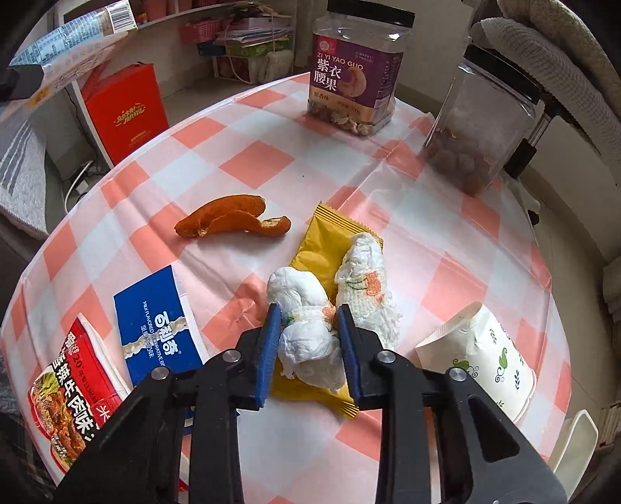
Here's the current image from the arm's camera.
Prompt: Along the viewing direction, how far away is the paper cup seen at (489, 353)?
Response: 9.6 centimetres

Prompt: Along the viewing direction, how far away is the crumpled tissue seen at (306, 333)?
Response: 10.8 centimetres

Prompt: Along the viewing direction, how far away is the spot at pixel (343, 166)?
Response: 22.7 centimetres

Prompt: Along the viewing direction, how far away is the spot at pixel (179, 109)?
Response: 79.1 centimetres

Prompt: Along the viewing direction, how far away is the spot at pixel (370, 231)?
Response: 17.9 centimetres

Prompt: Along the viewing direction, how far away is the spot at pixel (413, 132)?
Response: 27.5 centimetres

